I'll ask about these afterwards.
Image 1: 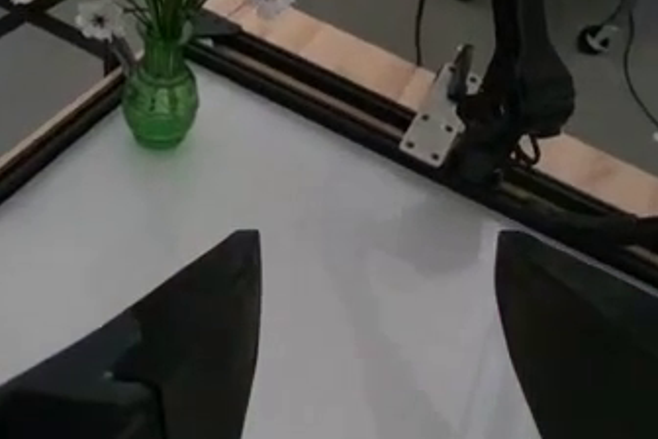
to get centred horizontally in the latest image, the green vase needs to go right.
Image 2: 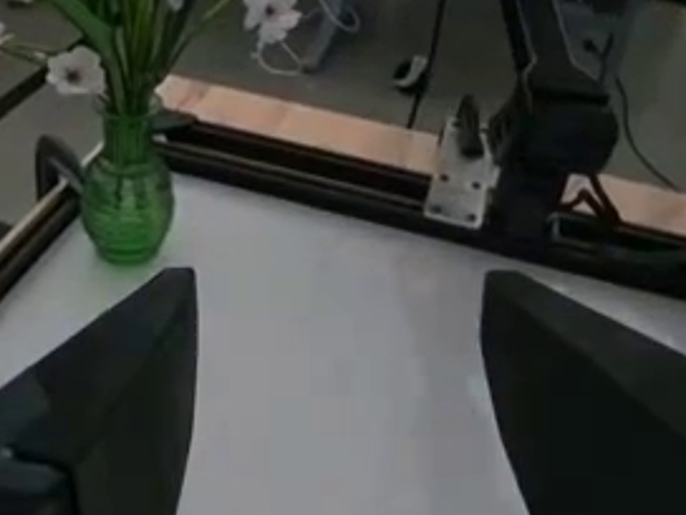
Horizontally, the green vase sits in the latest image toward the left.
